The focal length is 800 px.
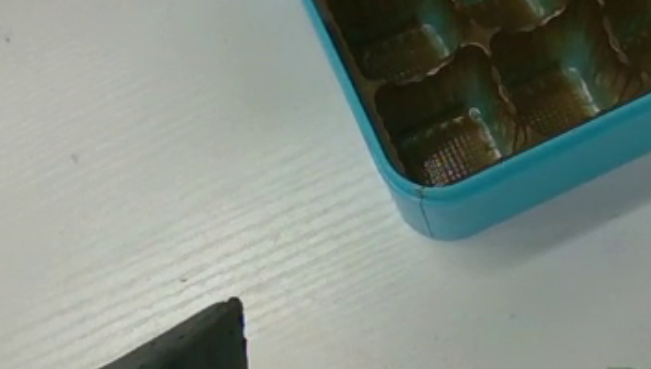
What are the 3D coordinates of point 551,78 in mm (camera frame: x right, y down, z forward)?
(88, -41, 302)

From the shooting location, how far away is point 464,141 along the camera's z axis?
0.30 metres

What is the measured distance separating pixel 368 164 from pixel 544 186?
0.07 m

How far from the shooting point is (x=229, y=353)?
0.14m

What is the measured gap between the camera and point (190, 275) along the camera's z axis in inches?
12.56

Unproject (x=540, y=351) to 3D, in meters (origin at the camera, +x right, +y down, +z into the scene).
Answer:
(0.079, 0.061, 0.283)

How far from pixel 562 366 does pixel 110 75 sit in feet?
0.71

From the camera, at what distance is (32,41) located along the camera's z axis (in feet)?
1.20

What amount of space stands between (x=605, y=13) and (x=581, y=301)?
0.10 m

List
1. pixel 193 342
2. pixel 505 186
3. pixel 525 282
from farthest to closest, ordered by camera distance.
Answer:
1. pixel 525 282
2. pixel 505 186
3. pixel 193 342

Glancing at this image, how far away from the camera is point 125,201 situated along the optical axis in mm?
334

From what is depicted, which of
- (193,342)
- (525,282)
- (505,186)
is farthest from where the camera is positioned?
(525,282)

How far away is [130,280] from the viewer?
323mm

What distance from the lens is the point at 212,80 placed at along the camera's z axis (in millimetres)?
342

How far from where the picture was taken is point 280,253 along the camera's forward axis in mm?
314

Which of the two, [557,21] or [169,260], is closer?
[557,21]

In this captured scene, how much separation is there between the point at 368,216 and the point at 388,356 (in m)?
0.06

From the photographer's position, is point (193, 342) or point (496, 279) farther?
point (496, 279)

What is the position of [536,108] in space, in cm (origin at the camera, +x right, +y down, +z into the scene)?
(8.2, -2.9, 30.2)

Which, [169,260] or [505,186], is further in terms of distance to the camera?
[169,260]

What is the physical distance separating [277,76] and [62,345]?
0.436ft

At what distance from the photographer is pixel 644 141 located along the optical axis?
0.28 m

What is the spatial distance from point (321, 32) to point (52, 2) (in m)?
0.15
